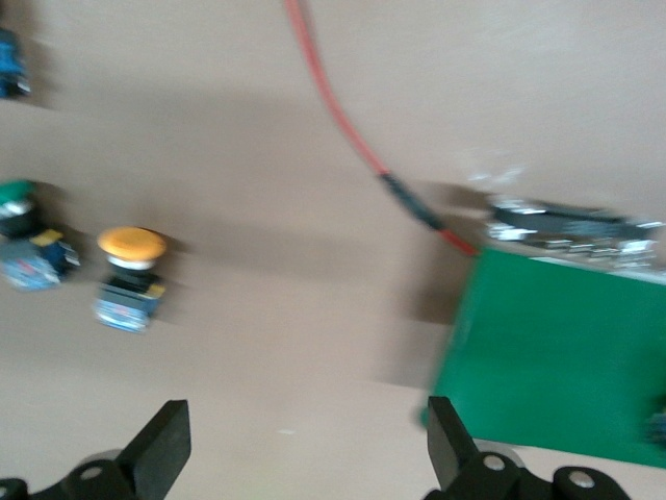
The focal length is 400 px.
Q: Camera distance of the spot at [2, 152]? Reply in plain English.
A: I'd say 11.5 inches.
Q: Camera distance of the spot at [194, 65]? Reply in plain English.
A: Depth: 10.4 inches.
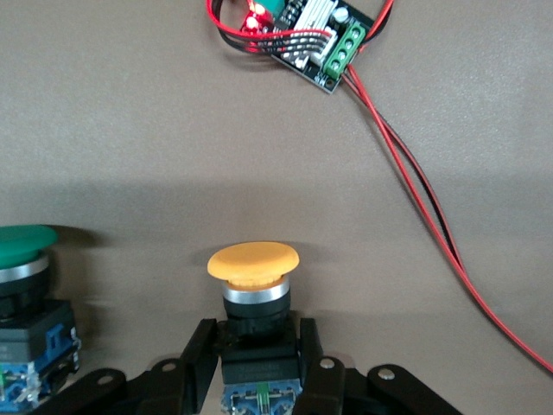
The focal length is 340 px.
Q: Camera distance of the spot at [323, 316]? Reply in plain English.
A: I'd say 6.6 inches.
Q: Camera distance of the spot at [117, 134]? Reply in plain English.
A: Depth: 6.2 inches.
